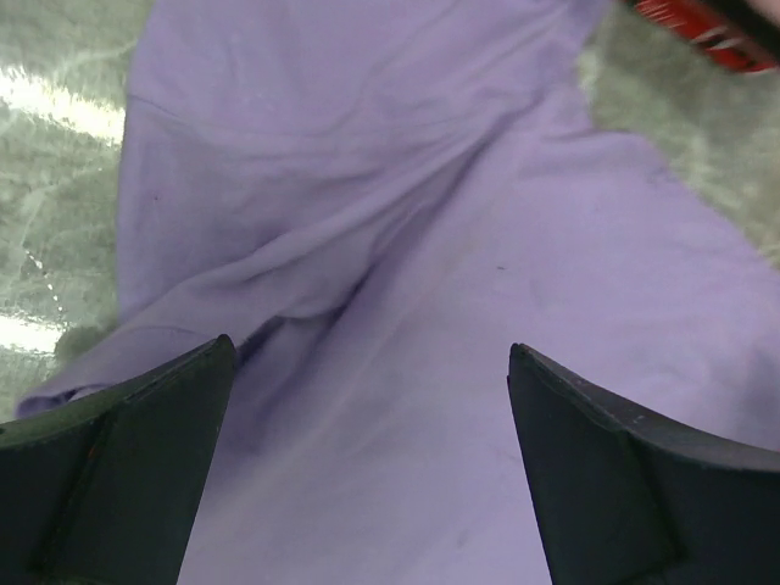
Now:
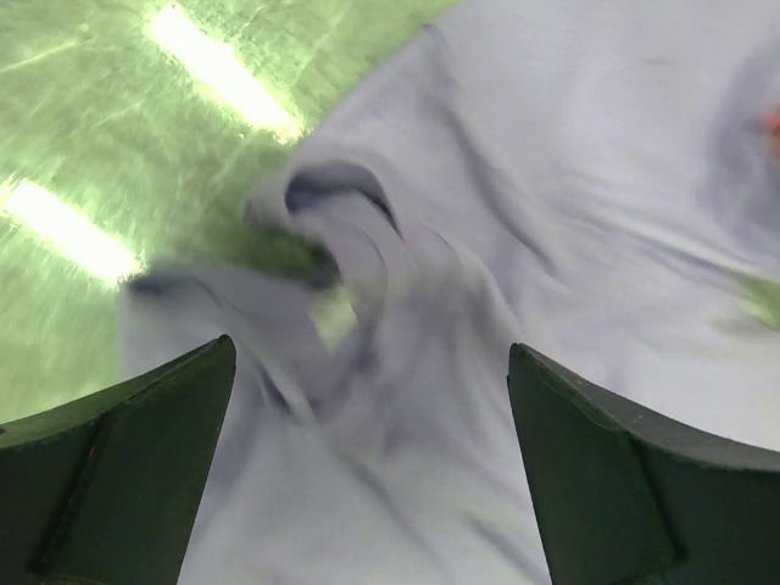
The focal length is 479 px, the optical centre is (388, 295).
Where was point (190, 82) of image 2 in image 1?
out of view
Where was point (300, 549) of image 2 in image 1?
hidden
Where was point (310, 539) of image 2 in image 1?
hidden
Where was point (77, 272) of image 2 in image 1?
out of view
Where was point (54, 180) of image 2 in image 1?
out of view
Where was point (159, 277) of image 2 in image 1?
out of view
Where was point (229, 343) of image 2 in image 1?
on the gripper
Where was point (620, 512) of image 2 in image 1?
on the gripper
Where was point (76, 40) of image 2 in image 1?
out of view
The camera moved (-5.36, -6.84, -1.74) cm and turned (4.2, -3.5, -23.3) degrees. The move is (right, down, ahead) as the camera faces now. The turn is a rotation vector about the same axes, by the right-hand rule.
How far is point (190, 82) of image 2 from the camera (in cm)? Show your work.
Same point in image 1: out of view, so can't triangulate
Estimated depth ≈ 16.7 cm
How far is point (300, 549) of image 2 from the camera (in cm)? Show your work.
Same point in image 1: hidden, so can't triangulate
Estimated depth ≈ 23.4 cm
